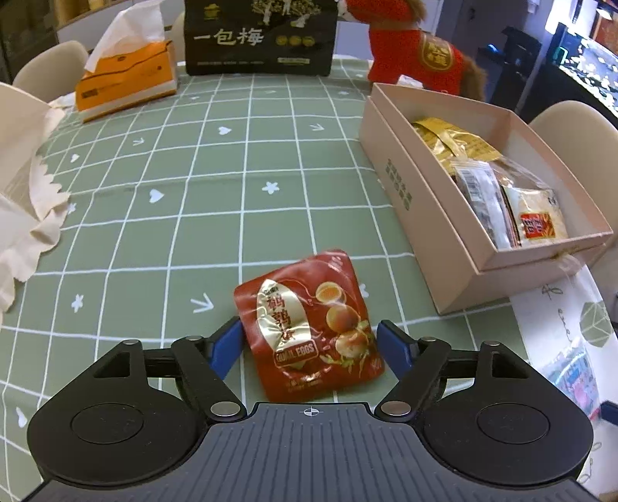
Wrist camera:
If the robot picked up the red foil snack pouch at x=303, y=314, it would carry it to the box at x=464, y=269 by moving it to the right in the frame.
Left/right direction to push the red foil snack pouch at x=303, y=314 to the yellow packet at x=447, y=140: right.
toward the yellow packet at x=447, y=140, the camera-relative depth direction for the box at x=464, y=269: farther
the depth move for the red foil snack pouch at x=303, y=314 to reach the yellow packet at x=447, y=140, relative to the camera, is farther
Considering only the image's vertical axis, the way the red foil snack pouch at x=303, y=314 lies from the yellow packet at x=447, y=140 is down.
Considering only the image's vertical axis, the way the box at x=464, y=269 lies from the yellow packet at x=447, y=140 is down.
